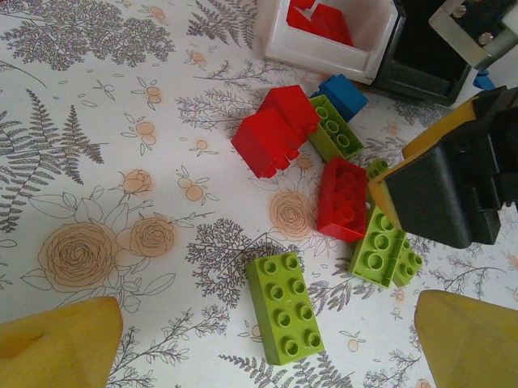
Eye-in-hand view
Relative to the green brick @ 376,252, is steering to the left a move away from or toward it?
away from
To push the green brick @ 376,252 off the farther of the photo's left and right edges, which side of it do I poke, left or right?
right
Would the blue lego @ 348,100 lead if the lime green lego @ 286,321 and the blue lego @ 348,100 got reeled in toward the camera together?
no
